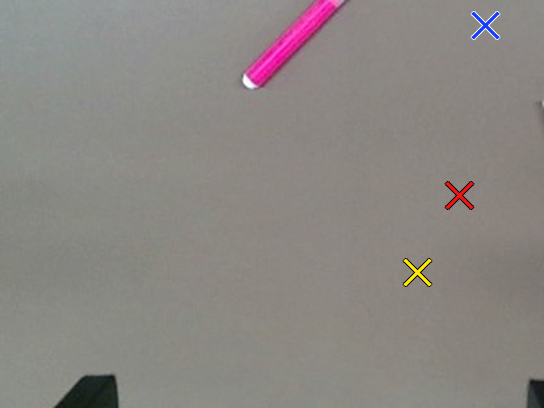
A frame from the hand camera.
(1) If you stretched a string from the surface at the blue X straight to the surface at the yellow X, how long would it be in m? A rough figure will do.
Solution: 0.22 meters
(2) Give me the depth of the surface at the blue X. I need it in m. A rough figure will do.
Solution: 0.53 meters
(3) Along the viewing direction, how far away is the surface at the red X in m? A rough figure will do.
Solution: 0.57 meters
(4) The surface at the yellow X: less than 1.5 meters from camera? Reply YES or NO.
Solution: YES
